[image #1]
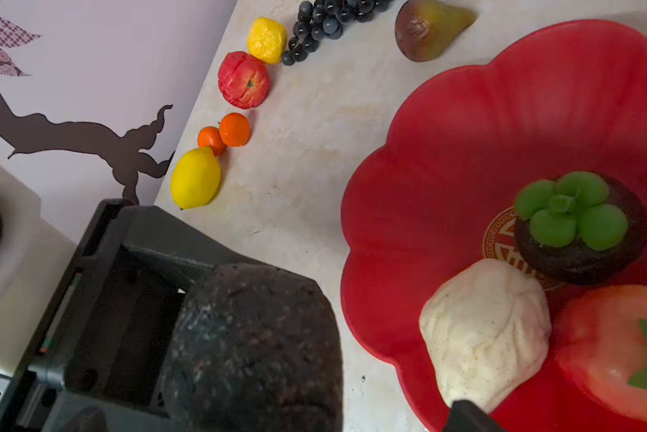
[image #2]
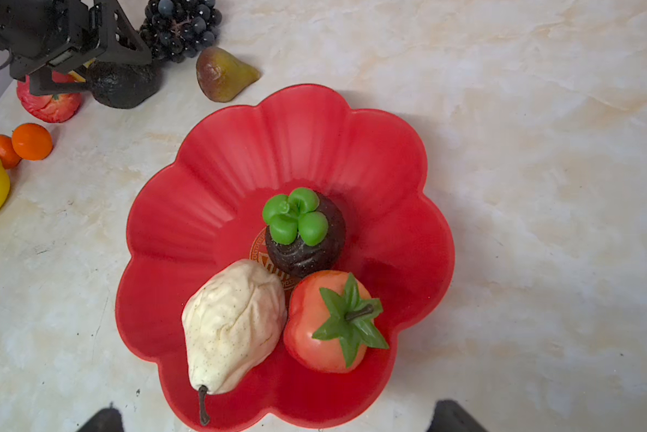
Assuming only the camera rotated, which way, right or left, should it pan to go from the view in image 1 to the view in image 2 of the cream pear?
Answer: right
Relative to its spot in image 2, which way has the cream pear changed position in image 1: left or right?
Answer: right
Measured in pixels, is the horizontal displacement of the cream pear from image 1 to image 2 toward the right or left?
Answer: left
